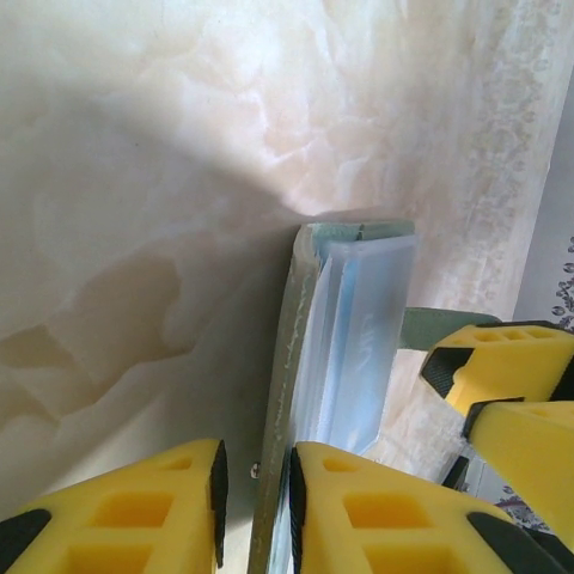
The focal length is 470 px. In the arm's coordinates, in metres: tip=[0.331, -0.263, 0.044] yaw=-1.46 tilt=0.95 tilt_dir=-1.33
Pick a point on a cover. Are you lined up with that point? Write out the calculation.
Cover: at (285, 359)
Where the gripper would land if it went straight down: (161, 413)
Offset right in the picture ≈ 0.018 m
Offset up in the picture ≈ 0.012 m
Picture right, in the arm's axes = (cos(yaw), sin(yaw)) = (cos(-1.46), sin(-1.46)) = (0.111, -0.994)
Picture up, in the arm's axes = (-sin(yaw), cos(yaw)) = (0.994, 0.111)
Move = offset right × picture right + offset up × picture up = 0.018 × (0.111, -0.994) + 0.012 × (0.994, 0.111) = (0.014, -0.017) m
New position = tip + move = (0.331, -0.263) + (0.014, -0.017) = (0.345, -0.280) m
Distance to move = √(0.014² + (-0.017)²) = 0.022 m
Lined up (within 0.02 m)? 0.022 ≥ 0.02, so no
